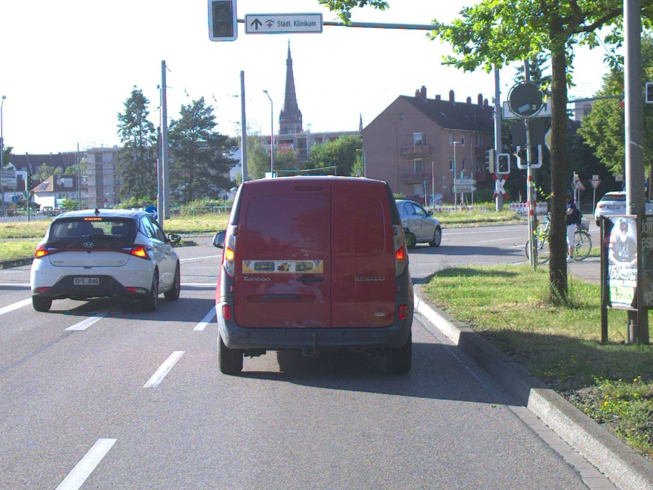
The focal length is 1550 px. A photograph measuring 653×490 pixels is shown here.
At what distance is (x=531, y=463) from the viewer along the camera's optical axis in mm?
9468

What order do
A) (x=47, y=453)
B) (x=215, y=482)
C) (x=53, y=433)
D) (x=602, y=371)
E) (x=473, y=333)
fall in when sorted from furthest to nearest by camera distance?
1. (x=473, y=333)
2. (x=602, y=371)
3. (x=53, y=433)
4. (x=47, y=453)
5. (x=215, y=482)

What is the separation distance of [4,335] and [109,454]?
8.88 metres

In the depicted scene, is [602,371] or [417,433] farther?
[602,371]

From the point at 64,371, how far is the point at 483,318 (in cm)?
589

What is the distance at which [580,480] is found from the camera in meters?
8.74

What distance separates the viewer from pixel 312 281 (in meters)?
13.1

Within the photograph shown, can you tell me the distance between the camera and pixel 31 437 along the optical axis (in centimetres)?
1016

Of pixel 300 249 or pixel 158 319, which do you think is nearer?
pixel 300 249

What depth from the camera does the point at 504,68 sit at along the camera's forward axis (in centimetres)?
2157

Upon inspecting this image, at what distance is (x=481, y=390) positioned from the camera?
12923 mm

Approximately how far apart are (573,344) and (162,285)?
795 centimetres

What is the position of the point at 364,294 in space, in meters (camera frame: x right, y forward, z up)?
(0.32, 13.10, -0.41)

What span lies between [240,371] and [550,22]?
24.7ft

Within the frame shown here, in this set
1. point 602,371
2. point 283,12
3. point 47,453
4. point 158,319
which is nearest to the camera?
point 47,453

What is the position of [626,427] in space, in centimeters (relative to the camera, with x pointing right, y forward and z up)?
(191, 989, -115)

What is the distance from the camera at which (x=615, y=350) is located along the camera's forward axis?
14.4m

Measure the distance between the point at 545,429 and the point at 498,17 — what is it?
8.64 m

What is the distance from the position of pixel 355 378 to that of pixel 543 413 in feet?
8.59

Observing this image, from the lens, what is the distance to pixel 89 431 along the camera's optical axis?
413 inches

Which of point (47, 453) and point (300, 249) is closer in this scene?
point (47, 453)

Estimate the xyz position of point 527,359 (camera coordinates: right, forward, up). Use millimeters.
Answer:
(1809, 13941, -1021)

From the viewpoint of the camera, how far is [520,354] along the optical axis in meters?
14.5
